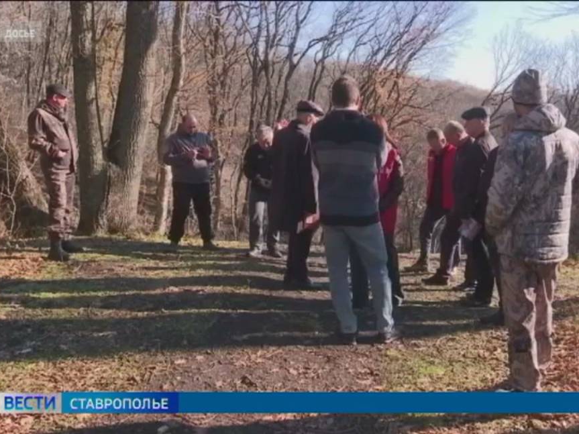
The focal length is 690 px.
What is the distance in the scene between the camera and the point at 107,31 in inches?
774

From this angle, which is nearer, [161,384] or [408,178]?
[161,384]

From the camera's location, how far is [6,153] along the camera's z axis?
11.0m

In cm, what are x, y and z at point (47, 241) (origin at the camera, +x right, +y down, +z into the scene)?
(-334, 34, 972)

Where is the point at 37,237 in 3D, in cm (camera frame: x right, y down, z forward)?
(-379, 31, 1059)

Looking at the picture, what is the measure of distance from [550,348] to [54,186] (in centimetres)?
555

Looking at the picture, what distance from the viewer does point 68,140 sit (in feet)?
25.6

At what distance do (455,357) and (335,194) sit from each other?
151cm

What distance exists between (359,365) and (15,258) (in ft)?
16.5

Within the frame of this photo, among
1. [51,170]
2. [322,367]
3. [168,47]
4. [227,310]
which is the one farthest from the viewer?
[168,47]

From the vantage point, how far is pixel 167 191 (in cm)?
2049

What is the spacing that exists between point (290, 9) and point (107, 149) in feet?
69.5

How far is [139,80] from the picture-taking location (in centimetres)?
1146

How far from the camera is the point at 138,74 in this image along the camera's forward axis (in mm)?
11431

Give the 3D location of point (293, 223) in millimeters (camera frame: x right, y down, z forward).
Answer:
(42, 60, 6816)

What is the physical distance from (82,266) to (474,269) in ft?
14.1

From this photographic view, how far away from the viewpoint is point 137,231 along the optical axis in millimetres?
11337

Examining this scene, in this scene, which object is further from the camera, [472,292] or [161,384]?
[472,292]

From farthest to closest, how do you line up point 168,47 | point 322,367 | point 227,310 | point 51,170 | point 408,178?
point 408,178, point 168,47, point 51,170, point 227,310, point 322,367

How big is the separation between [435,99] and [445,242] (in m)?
25.0

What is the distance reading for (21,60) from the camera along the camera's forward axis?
27926 millimetres

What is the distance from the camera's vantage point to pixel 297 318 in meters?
5.93
